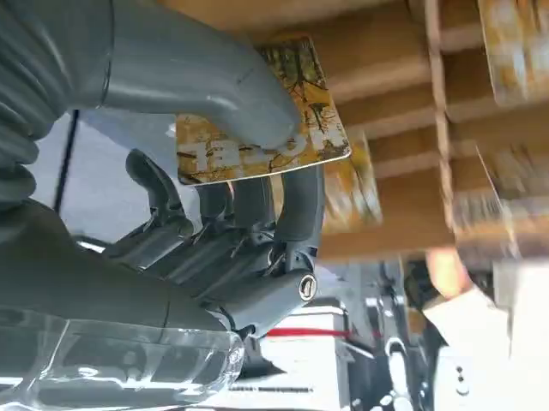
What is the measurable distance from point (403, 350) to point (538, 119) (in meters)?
2.082

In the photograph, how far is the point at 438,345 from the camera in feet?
6.103

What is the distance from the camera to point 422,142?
18.2 centimetres

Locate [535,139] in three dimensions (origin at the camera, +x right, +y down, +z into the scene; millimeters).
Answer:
(113, -28, 155)

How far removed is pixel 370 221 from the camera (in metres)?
0.192

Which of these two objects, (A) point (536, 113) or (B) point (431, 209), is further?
(B) point (431, 209)

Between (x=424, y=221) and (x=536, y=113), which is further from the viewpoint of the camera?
(x=424, y=221)

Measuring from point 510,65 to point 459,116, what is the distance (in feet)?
0.112

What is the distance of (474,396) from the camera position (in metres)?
1.688

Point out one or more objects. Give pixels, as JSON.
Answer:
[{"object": "yellow-and-green card", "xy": [302, 141]}]

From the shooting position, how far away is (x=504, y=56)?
0.123 meters

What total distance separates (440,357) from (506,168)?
197.7 cm

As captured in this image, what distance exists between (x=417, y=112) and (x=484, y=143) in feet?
0.113

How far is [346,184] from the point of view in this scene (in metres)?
0.192

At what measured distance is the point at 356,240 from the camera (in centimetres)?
23.4

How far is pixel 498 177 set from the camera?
0.152m

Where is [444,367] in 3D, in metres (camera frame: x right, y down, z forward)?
(0.847, 0.808, 1.790)
